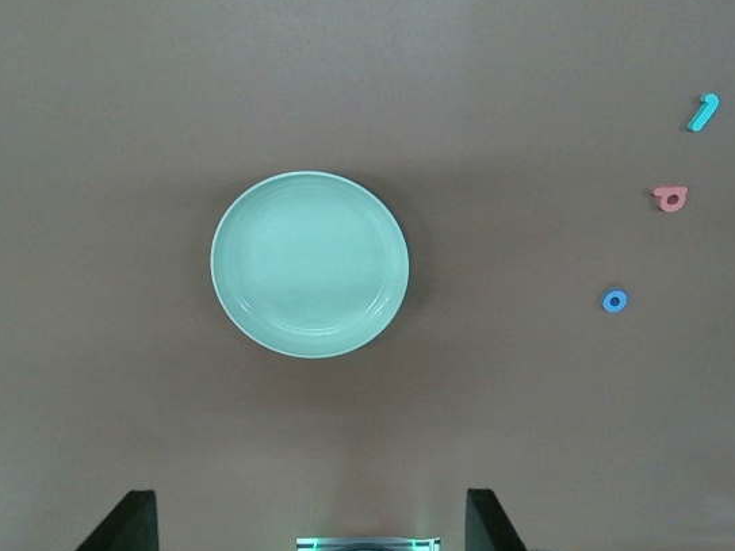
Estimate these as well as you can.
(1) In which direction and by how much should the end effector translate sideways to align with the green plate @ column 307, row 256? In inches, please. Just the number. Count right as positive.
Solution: -1.2
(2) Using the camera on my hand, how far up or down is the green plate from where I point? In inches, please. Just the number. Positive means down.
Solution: -3.0
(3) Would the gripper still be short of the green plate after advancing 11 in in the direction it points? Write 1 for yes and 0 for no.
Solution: 1
